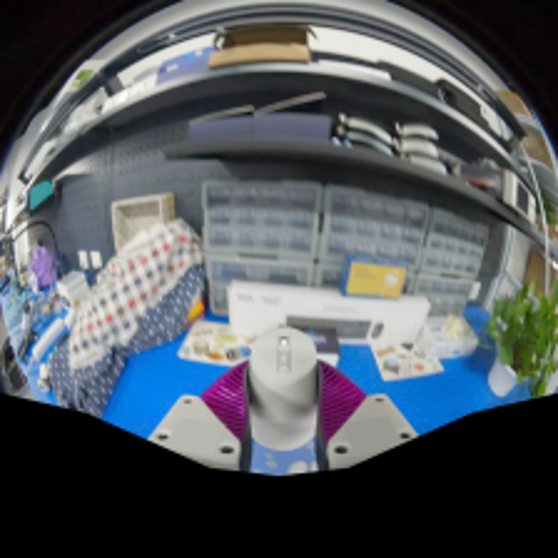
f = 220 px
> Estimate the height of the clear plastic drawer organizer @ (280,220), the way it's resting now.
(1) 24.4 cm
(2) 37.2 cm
(2) 37.2 cm
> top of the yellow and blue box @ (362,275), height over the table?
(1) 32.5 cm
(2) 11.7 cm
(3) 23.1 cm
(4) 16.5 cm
(3) 23.1 cm
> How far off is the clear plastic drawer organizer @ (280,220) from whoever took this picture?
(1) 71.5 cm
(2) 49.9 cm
(2) 49.9 cm
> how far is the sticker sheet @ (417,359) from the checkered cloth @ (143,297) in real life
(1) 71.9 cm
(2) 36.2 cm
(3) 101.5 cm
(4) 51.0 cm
(1) 71.9 cm
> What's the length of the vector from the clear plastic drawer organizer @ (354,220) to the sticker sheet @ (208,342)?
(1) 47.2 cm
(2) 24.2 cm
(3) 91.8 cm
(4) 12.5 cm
(1) 47.2 cm
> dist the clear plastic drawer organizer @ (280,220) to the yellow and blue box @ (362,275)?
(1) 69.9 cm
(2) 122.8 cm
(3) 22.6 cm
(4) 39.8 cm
(3) 22.6 cm
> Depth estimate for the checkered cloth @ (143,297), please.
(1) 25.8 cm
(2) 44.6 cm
(2) 44.6 cm
